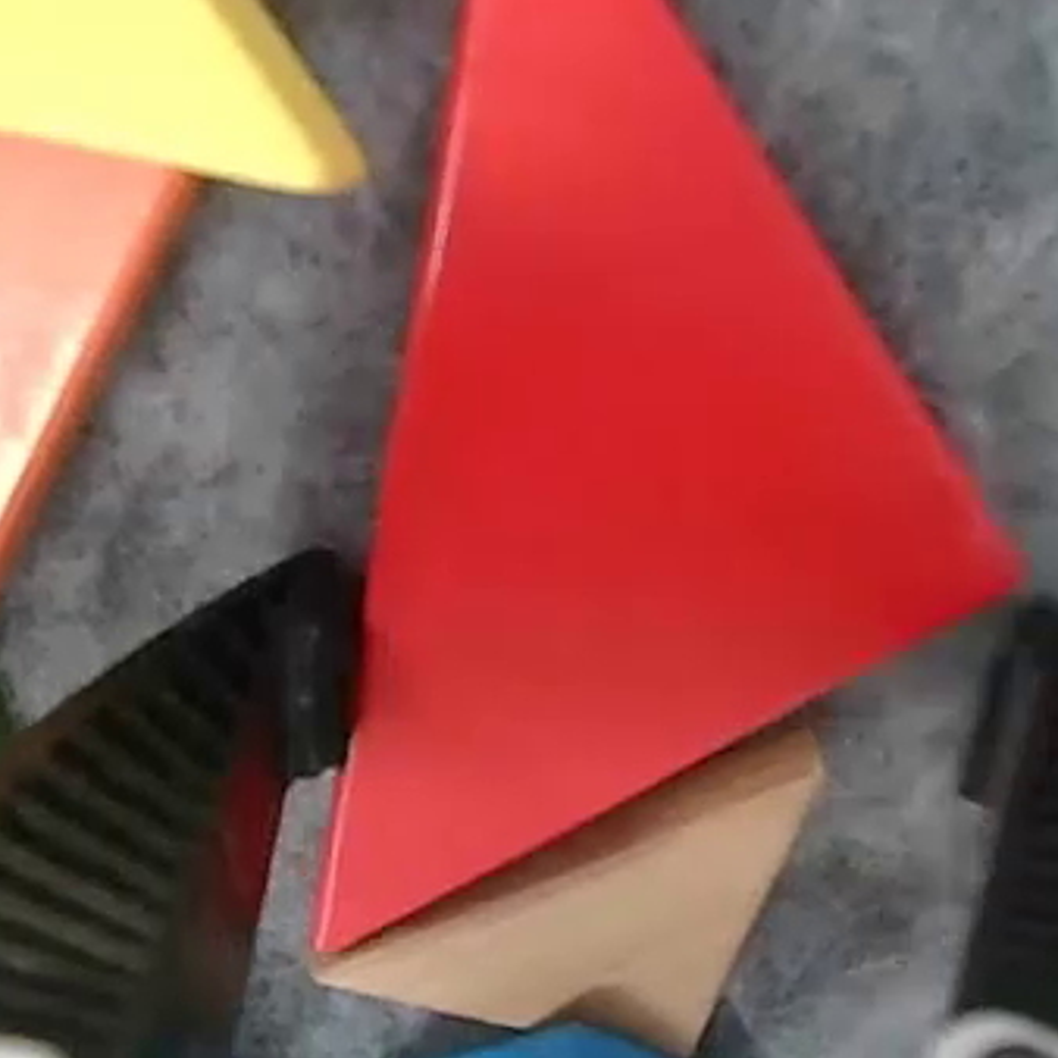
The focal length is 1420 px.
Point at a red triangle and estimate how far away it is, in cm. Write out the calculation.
Location: (652, 408)
Edge pixels: (406, 366), (961, 461)
Apparent size = √((961 - 406)² + (461 - 366)²) = 563 px
Real size ≈ 4.1 cm
Depth = focal length · real size / apparent size = 1420 · 4.1 / 563 = 10.3 cm
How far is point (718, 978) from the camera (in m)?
0.125
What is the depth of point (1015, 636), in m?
0.108
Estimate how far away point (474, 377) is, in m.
0.102
